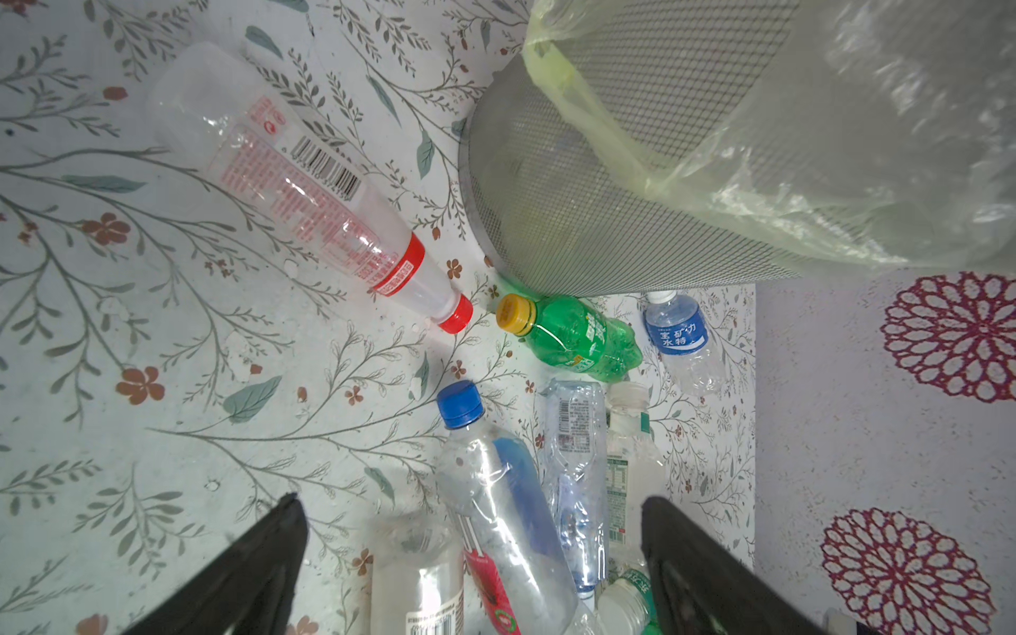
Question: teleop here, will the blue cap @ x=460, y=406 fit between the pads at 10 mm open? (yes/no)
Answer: No.

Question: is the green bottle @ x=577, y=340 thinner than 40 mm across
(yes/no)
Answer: No.

